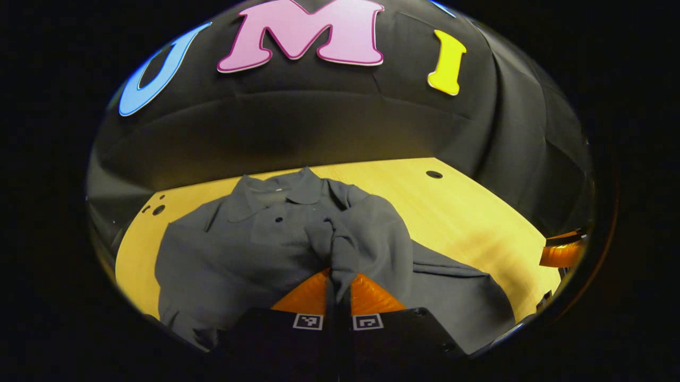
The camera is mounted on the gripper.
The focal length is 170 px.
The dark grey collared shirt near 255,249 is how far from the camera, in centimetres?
Maybe 21.5 centimetres.
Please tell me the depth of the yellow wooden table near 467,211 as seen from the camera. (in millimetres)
318 millimetres from the camera.
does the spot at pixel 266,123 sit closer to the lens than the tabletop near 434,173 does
yes
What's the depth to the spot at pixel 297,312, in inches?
Around 2.8 inches.
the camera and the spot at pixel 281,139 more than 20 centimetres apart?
yes
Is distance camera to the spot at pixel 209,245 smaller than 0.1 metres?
no
